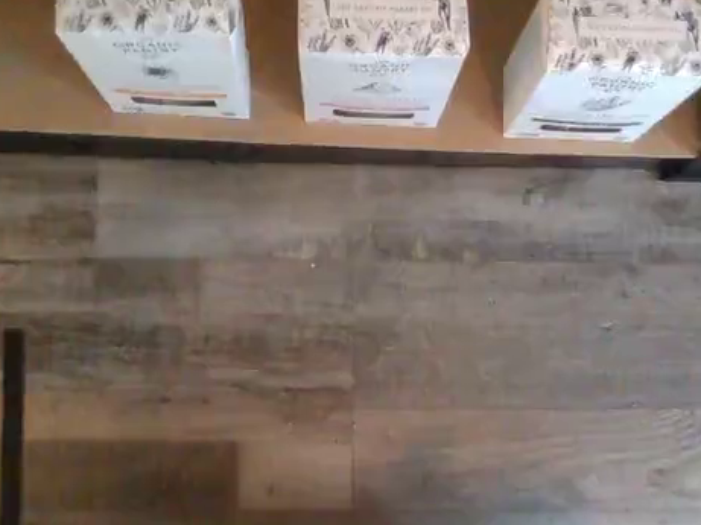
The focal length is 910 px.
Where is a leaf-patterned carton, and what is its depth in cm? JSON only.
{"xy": [385, 37], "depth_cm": 64.7}
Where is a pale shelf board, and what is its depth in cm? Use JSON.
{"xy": [26, 87], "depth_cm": 81.1}
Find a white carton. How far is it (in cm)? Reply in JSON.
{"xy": [604, 60], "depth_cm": 65.0}
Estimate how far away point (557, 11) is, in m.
0.65
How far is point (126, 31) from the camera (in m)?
0.64
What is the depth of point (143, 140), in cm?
83.2
